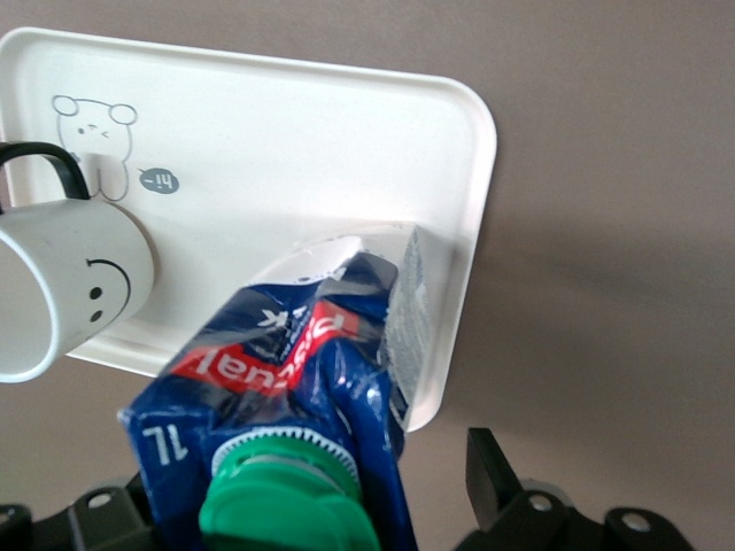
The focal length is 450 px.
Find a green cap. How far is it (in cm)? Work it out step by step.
Position in the image: (281, 494)
Edges: (208, 493), (360, 493)
Apparent span = 360 - 208 = 152 px
Physical span: about 3.1 cm
Depth = focal length * physical span / apparent span = 450 * 3.1 / 152 = 9.2 cm
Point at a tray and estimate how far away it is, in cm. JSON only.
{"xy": [238, 157], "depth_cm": 27.0}
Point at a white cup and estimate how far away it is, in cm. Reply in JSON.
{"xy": [75, 257], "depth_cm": 23.9}
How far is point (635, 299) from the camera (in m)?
0.25
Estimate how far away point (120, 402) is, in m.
0.35
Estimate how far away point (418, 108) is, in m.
0.24
